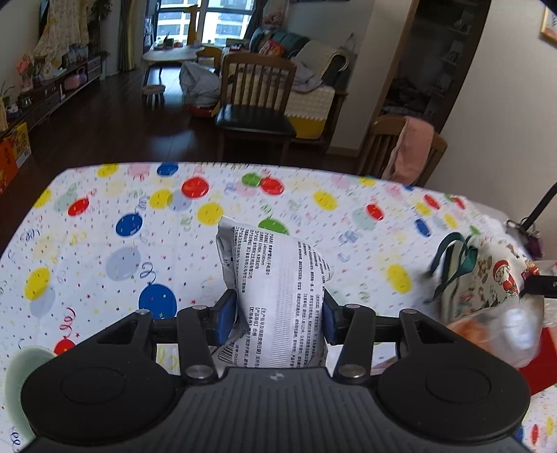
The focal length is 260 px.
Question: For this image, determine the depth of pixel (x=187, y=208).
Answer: 0.353 m

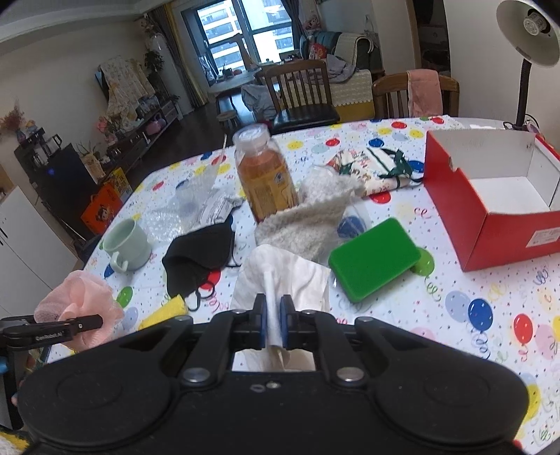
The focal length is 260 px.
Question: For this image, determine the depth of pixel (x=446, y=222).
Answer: 0.325 m

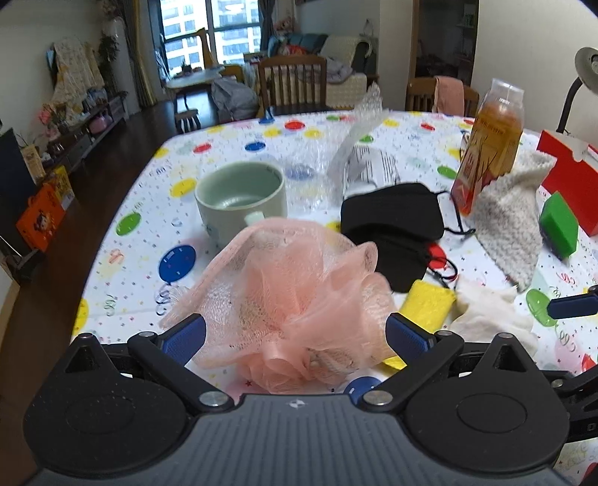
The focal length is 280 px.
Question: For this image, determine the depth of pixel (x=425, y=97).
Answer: 0.987 m

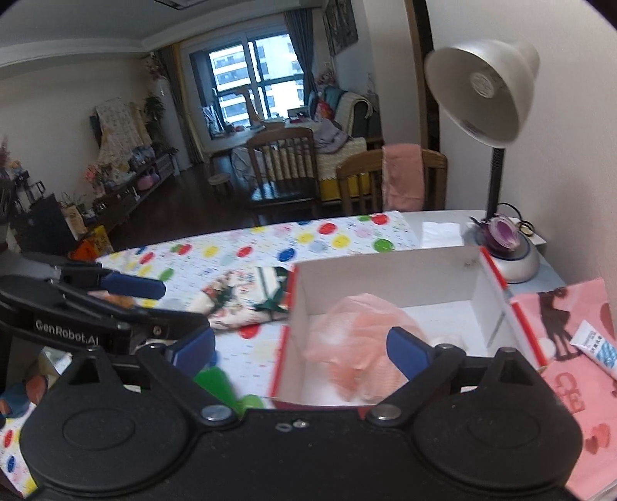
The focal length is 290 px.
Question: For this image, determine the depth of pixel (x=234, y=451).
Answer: 0.048 m

